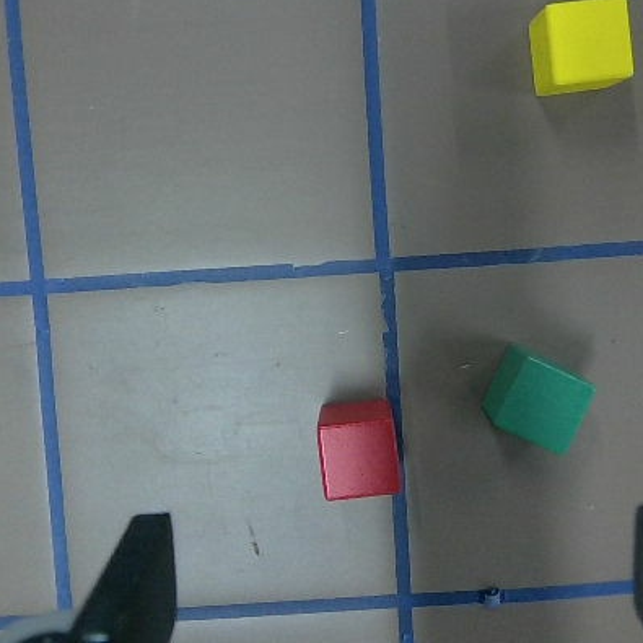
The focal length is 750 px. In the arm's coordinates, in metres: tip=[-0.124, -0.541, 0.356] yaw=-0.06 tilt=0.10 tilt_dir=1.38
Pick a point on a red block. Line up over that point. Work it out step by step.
Red block: at (355, 430)
Going straight down, the gripper lands at: (356, 332)
Error right in the image ~ -0.004 m
Error up in the image ~ -0.056 m
Image right, in the arm's axes = (cos(yaw), sin(yaw)) = (cos(-0.06), sin(-0.06)) = (0.998, -0.060)
Image up, in the arm's axes = (-sin(yaw), cos(yaw)) = (0.060, 0.998)
Move = error right * image right + error up * image up = -0.004 * (0.998, -0.060) + (-0.056) * (0.060, 0.998) = (-0.007, -0.056) m
New position = tip + move = (-0.124, -0.541) + (-0.007, -0.056) = (-0.131, -0.597) m
Distance to move = sqrt((-0.007)**2 + (-0.056)**2) = 0.056 m
Lined up before moving (within 0.02 m)? 0.056 >= 0.02, so no
